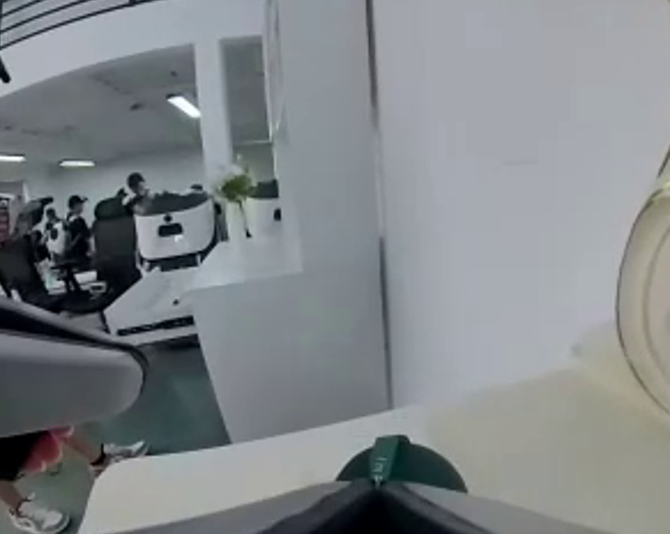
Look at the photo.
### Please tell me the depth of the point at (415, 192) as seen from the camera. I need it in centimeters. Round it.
In this image, the depth of the point at (415, 192) is roughly 74 cm.

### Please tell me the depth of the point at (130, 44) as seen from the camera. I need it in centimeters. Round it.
In this image, the depth of the point at (130, 44) is roughly 264 cm.

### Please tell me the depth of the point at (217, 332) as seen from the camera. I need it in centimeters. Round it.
In this image, the depth of the point at (217, 332) is roughly 103 cm.

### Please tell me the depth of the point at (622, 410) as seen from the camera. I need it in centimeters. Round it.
In this image, the depth of the point at (622, 410) is roughly 16 cm.

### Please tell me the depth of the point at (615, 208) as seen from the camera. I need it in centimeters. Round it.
In this image, the depth of the point at (615, 208) is roughly 24 cm.

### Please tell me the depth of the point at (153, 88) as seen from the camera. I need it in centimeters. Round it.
In this image, the depth of the point at (153, 88) is roughly 337 cm.

